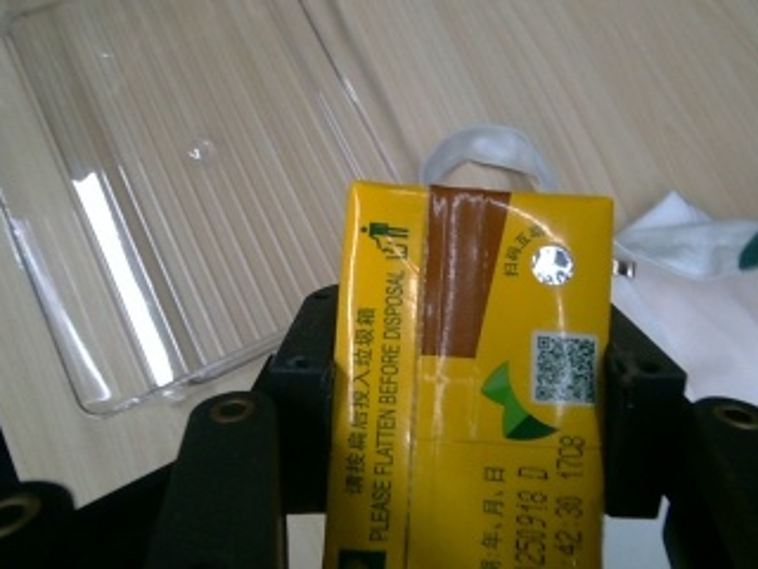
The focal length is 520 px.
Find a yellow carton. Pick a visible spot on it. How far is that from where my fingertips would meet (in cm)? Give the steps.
Where the fingertips would meet: pixel (442, 314), depth ≈ 11.2 cm
Yellow carton: pixel (477, 273), depth ≈ 7.7 cm
Forward = object depth − fingertip depth = 7.7 − 11.2 = -3.5 cm
Right of the fingertips ≈ 0.2 cm
Down from the fingertips ≈ -0.8 cm
Total distance = √(forward² + right² + down²) = √((-3.5)² + 0.2² + (-0.8)²) = 3.6 cm
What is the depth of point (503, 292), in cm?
7.7
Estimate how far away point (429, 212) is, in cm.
7.7
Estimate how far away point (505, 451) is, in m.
0.075
